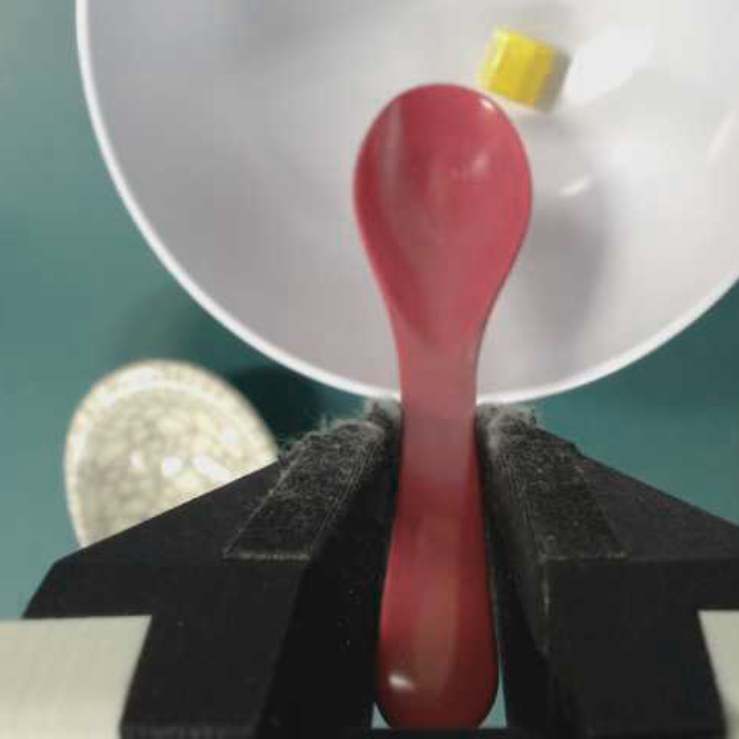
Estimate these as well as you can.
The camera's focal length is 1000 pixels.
<question>How much jaw opening does the block require (inches)? Format: JSON</question>
<answer>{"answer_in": 0.8}</answer>
<question>how far apart the bowl at (708, 214) and the block at (519, 70)
Give it in inches. Format: JSON</question>
<answer>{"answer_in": 2.4}</answer>
<question>From this vantage point, how far off is the block (inches)? Format: JSON</question>
<answer>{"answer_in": 9.5}</answer>
